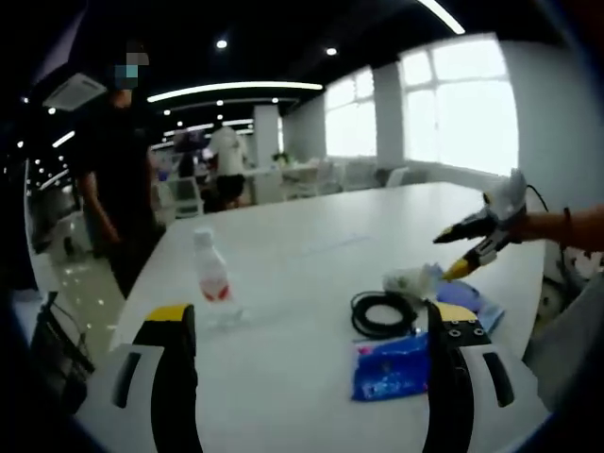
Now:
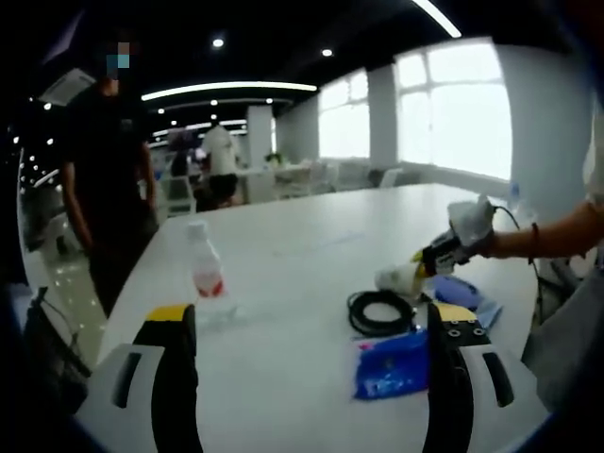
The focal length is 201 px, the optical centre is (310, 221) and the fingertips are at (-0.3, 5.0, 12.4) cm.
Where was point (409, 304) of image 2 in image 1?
[411, 306]
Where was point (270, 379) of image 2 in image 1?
[272, 380]
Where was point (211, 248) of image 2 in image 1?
[217, 254]
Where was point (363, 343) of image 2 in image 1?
[364, 346]
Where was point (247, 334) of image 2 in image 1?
[252, 336]
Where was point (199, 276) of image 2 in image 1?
[205, 282]
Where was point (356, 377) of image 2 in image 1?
[354, 379]
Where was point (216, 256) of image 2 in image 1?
[222, 261]
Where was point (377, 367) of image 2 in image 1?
[375, 370]
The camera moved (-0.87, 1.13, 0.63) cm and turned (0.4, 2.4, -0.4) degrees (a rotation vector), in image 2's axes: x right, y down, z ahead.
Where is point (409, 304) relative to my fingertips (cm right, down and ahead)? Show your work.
Match in image 1: (411, 306)
Lens distortion: too large to triangulate
Estimated depth ≈ 29.5 cm
Right of the camera ≈ 17.0 cm
Down from the camera ≈ 14.2 cm
From the fingertips = (right, down, depth) - fingertips = (17.0, 14.2, 29.5) - (-0.3, 5.0, 12.4) = (17.3, 9.2, 17.1) cm
Is that point where the fingertips would close? no
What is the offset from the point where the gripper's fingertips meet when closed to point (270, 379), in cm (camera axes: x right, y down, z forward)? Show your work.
Match in image 1: (272, 380)
Lens distortion: too large to triangulate
Estimated depth ≈ 19.2 cm
Right of the camera ≈ -5.1 cm
Down from the camera ≈ 20.0 cm
From the fingertips = (right, down, depth) - fingertips = (-5.1, 20.0, 19.2) - (-0.3, 5.0, 12.4) = (-4.8, 15.0, 6.8) cm
Is that point where the fingertips would close? no
